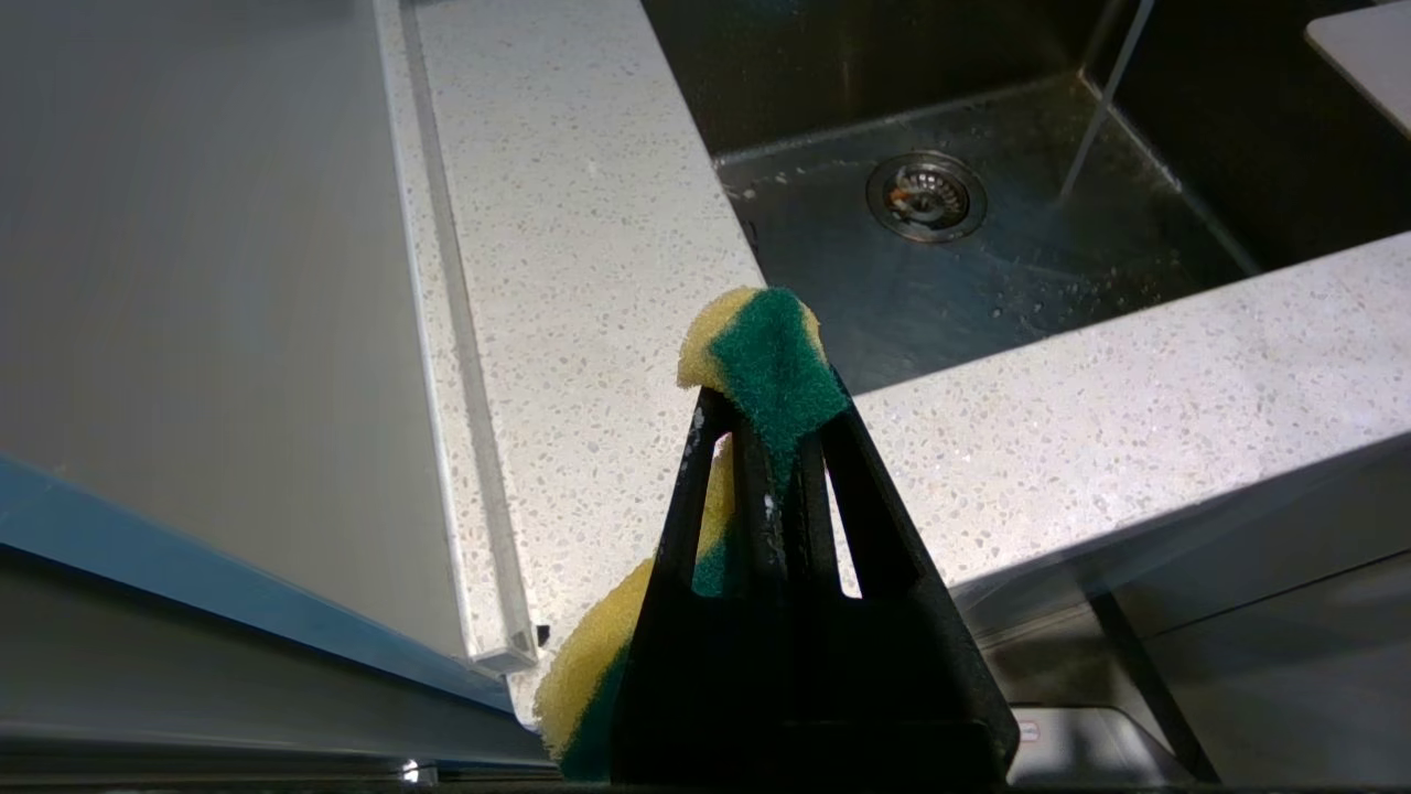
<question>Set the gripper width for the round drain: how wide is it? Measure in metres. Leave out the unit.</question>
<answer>0.114</answer>
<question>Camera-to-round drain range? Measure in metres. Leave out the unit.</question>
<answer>0.688</answer>
